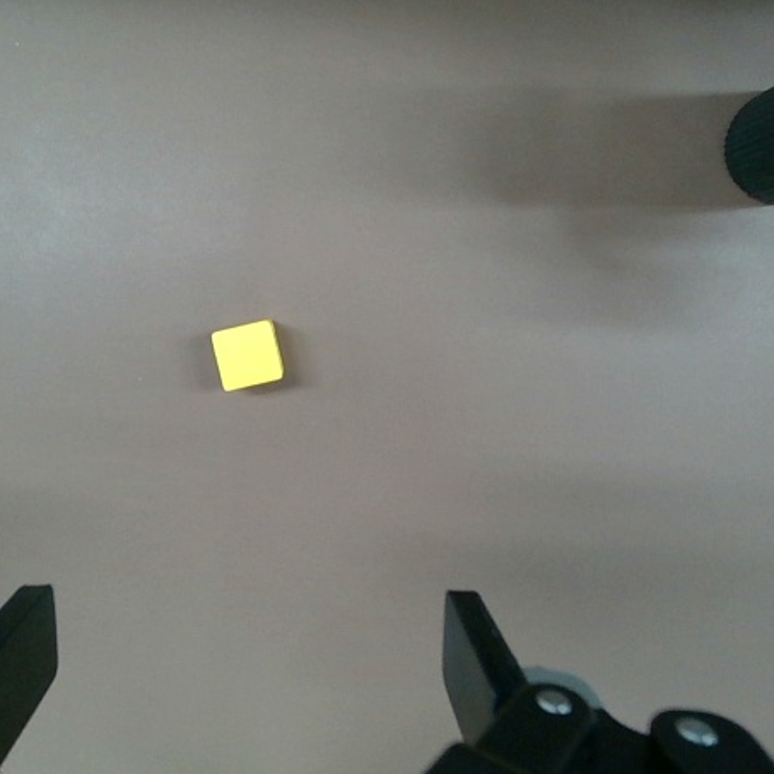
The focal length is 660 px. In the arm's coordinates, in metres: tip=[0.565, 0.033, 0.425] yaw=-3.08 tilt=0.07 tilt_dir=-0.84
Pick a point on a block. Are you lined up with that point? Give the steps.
Block: at (246, 356)
Spot straight below the gripper: (304, 404)
Offset right in the picture ~ -0.045 m
Offset up in the picture ~ 0.046 m
Picture right, in the arm's axes = (cos(yaw), sin(yaw)) = (cos(-3.08), sin(-3.08)) = (-0.998, -0.062)
Picture up, in the arm's axes = (-sin(yaw), cos(yaw)) = (0.062, -0.998)
Move = offset right * picture right + offset up * picture up = -0.045 * (-0.998, -0.062) + 0.046 * (0.062, -0.998) = (0.048, -0.043) m
Target = tip + move = (0.565, 0.033) + (0.048, -0.043) = (0.613, -0.010) m
Distance to move = sqrt(0.048**2 + (-0.043)**2) = 0.064 m
Lined up (within 0.02 m)? 0.064 >= 0.02, so no
